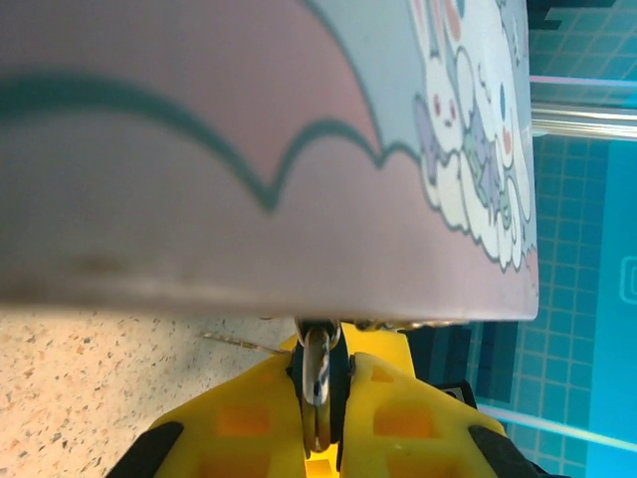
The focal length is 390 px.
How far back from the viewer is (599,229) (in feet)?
2.059

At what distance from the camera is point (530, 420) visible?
0.587m

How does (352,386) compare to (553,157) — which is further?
(553,157)

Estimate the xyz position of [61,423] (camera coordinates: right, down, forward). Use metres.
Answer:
(-0.086, 0.062, 0.128)

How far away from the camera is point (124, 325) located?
0.152 m

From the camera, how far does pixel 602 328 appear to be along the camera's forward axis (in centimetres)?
59.6

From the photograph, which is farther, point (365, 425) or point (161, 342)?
point (161, 342)

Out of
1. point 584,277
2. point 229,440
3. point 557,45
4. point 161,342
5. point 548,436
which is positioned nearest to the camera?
point 229,440

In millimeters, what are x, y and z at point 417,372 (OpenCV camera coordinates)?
(163, 221, 635)

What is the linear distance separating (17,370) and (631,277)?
76.1 centimetres

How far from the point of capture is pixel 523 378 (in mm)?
602

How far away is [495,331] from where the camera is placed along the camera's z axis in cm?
62.6

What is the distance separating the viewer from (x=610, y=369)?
581 mm

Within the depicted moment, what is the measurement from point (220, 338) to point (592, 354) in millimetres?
612

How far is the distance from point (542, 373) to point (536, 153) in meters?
0.369

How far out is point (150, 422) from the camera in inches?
2.46

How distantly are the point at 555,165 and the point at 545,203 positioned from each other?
71 mm

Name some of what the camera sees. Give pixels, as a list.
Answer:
- key (317, 357)
